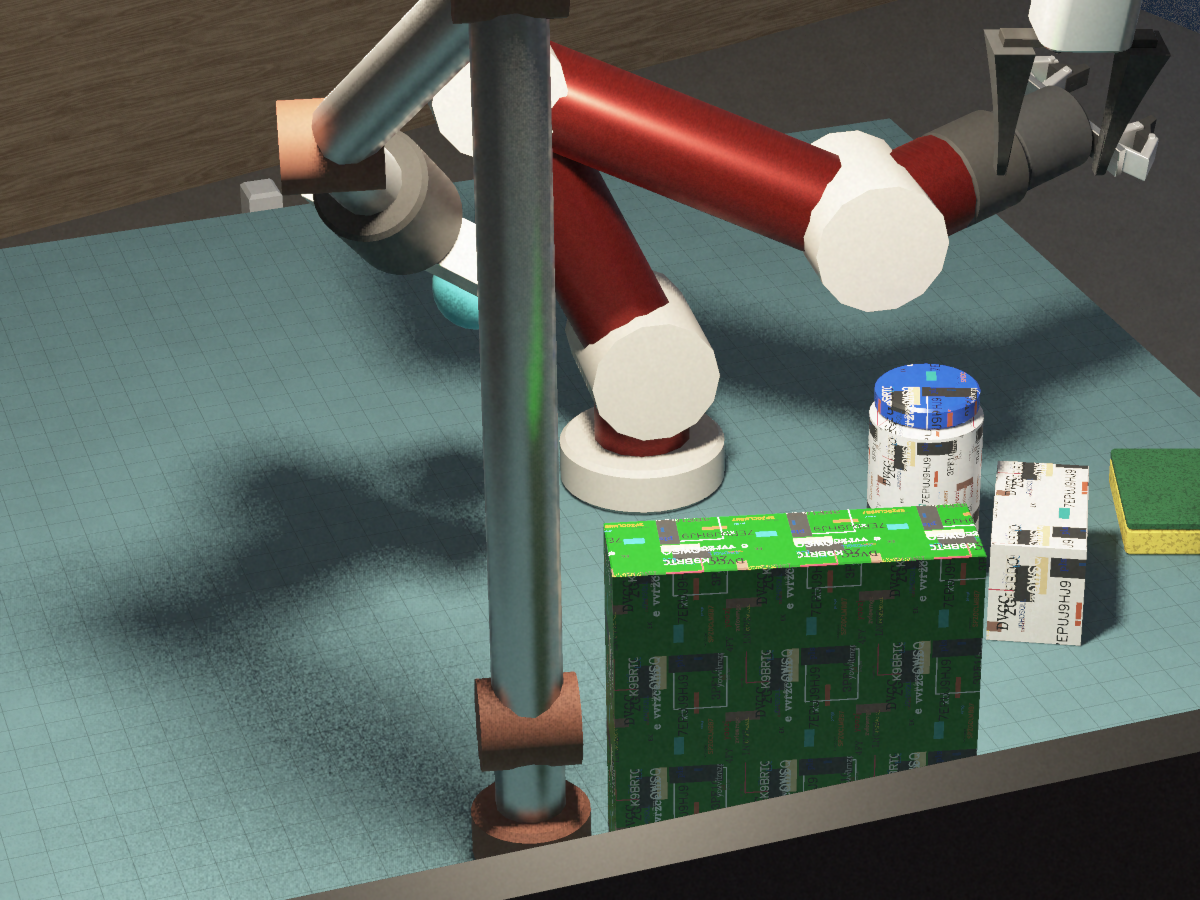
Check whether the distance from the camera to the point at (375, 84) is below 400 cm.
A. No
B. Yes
B
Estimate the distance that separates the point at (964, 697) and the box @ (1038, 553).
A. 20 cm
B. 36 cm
B
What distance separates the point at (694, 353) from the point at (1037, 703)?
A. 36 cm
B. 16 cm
A
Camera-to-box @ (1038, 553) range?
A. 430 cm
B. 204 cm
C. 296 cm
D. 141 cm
B
